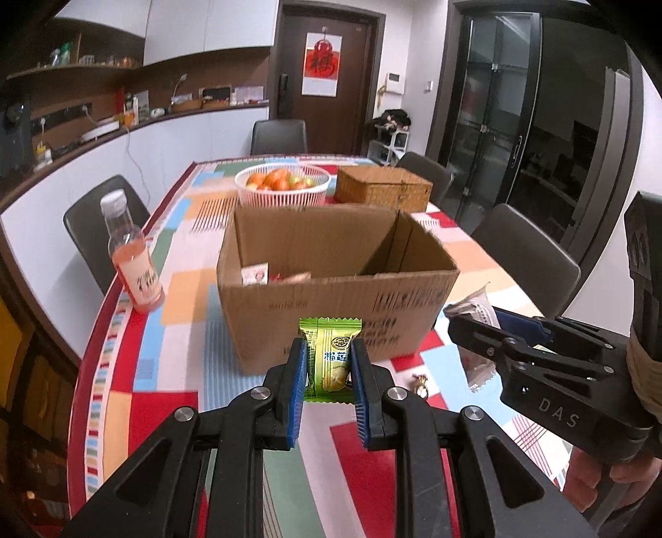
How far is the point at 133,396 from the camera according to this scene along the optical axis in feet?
0.759

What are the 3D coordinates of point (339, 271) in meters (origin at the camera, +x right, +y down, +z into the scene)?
(0.016, -0.016, 0.387)

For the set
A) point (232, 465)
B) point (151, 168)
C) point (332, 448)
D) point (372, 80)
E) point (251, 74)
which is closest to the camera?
point (232, 465)

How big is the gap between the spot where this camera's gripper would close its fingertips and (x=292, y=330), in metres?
0.113

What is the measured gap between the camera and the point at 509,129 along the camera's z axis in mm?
1060

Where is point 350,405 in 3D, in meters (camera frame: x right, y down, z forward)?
(0.026, 0.145, 0.274)

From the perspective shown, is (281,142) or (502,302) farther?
(281,142)

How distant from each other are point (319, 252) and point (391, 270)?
4.61 inches

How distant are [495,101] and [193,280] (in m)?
1.900

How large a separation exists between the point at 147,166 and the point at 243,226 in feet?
5.469

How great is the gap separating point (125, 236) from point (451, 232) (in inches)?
28.66

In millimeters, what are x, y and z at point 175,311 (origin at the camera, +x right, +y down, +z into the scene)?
(-242, 48, 351)

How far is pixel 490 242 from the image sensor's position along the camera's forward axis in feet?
2.169

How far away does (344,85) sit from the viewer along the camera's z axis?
1915 millimetres

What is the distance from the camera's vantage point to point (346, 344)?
120 millimetres

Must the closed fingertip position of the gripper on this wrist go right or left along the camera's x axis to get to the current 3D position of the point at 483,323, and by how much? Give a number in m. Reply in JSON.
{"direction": "right", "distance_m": 0.095}

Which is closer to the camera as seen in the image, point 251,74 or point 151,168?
point 151,168

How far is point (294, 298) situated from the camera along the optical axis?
209 mm

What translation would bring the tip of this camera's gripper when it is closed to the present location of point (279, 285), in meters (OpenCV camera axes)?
(-0.038, -0.032, 0.067)

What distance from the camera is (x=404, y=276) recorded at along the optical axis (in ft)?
0.715

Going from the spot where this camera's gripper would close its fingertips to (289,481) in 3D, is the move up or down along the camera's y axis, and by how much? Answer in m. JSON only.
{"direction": "down", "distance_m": 0.169}

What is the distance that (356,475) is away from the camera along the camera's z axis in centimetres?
20.9

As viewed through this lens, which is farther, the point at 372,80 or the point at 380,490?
the point at 372,80

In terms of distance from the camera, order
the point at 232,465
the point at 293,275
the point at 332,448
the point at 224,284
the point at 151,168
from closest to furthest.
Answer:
the point at 232,465, the point at 224,284, the point at 332,448, the point at 293,275, the point at 151,168

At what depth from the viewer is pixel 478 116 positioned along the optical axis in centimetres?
128.0

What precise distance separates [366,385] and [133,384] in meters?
0.330

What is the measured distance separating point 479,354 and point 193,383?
30.6 cm
